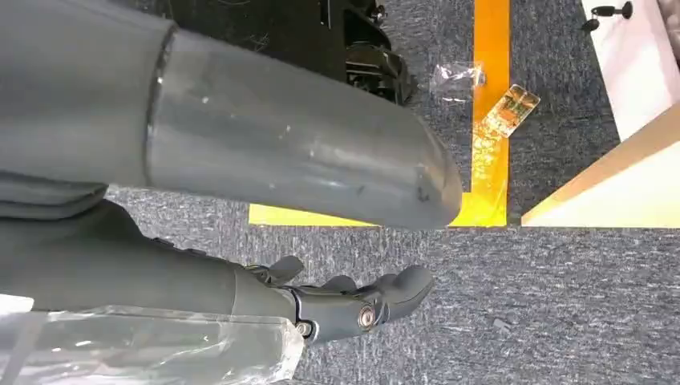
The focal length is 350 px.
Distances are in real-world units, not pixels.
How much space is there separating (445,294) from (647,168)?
1.682 feet

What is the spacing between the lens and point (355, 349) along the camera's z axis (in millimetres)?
676

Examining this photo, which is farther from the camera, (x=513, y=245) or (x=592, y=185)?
(x=513, y=245)

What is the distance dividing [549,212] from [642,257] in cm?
29.5

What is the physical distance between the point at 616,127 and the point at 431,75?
1.075ft

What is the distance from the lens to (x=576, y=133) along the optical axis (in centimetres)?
58.6

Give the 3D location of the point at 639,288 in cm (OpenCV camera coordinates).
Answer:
(46.1, 14.4, 52.9)

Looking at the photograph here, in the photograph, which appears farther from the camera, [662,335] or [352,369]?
[352,369]

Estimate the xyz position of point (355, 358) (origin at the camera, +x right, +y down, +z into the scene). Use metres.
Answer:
(0.030, 0.320, 0.674)

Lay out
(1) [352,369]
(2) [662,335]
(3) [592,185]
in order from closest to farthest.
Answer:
1. (3) [592,185]
2. (2) [662,335]
3. (1) [352,369]

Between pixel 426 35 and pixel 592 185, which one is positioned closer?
pixel 592 185

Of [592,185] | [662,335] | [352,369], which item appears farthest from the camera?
[352,369]

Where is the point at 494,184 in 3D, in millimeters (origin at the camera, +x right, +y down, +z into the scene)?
(277, -20, 624)

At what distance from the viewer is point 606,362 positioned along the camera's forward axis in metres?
0.534

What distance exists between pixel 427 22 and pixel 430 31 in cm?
2.1

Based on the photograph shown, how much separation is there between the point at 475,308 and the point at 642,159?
20.37 inches

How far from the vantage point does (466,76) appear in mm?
649

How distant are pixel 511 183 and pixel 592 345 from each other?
11.21 inches

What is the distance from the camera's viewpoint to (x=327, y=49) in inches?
9.10

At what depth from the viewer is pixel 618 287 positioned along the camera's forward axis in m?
0.538

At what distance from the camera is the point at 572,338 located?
1.815ft

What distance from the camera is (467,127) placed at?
0.654m

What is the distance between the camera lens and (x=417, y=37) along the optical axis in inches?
28.17
